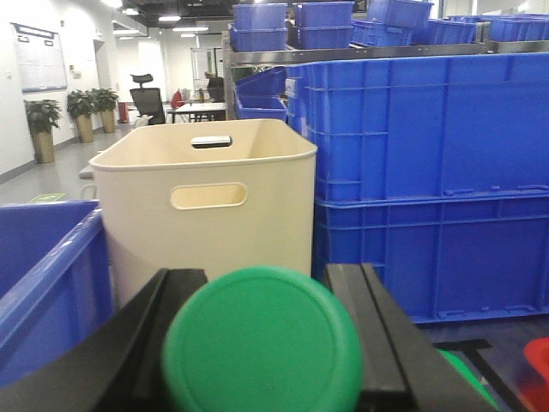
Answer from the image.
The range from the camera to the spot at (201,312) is 81 mm.
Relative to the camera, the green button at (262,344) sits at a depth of 75 mm.
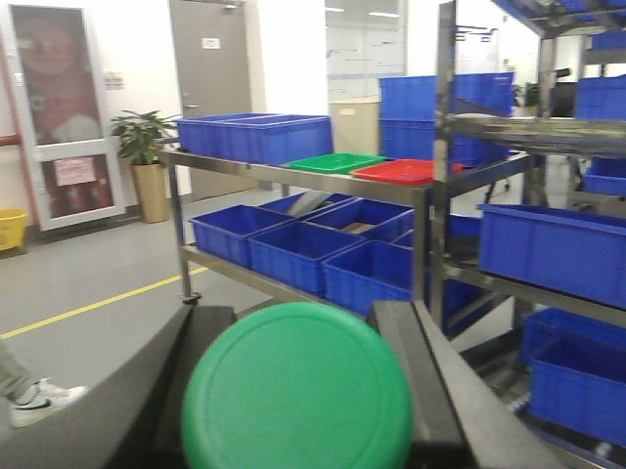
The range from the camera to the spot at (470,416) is 75 mm.
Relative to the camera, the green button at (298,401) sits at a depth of 70 mm.
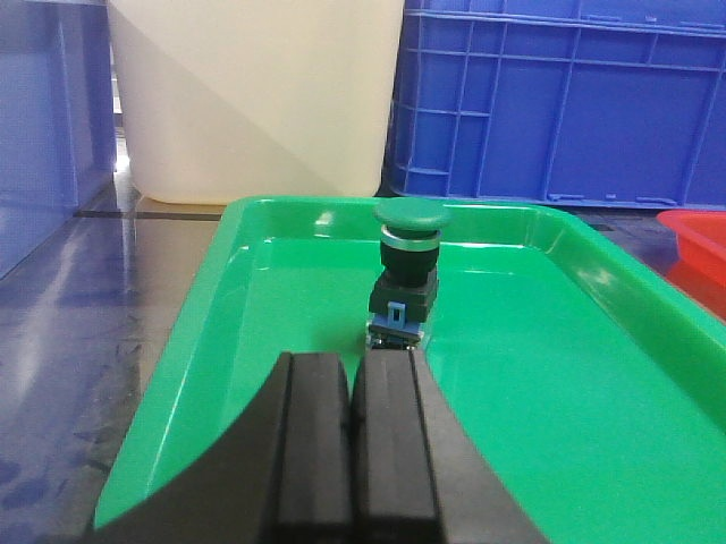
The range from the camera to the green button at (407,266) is 260 mm.
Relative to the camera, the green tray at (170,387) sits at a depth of 206 mm.
